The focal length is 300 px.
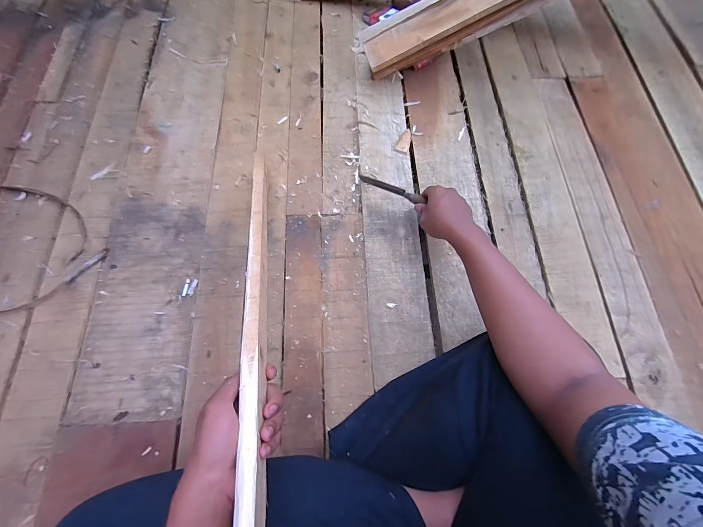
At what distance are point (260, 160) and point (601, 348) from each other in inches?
28.28

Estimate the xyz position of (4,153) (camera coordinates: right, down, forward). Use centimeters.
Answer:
(-80.8, -25.7, 70.2)

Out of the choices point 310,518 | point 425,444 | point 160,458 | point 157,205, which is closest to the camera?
point 310,518

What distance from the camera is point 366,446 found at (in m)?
0.441

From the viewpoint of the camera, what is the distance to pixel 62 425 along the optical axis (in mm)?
513

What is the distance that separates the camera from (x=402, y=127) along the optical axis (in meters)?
0.716

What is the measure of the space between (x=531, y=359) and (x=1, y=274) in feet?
3.096

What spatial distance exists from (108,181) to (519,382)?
866mm

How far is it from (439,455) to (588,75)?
3.084ft

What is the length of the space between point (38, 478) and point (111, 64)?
36.87 inches

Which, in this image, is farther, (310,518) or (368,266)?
(368,266)

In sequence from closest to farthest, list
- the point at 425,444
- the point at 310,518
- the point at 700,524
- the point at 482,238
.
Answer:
the point at 700,524
the point at 310,518
the point at 425,444
the point at 482,238

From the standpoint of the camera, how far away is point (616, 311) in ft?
1.841

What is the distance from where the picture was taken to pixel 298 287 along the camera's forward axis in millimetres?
580

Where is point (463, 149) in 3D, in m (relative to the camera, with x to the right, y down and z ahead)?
(0.260, -0.265, 0.699)

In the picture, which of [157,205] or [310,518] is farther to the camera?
[157,205]

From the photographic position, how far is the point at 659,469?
0.691 ft

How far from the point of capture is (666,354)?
538mm

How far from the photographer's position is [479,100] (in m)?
0.741

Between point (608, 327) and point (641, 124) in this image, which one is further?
point (641, 124)

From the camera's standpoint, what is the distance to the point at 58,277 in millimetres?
590

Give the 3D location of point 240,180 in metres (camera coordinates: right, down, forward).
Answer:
(-0.243, -0.181, 0.659)

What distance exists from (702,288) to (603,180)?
277mm
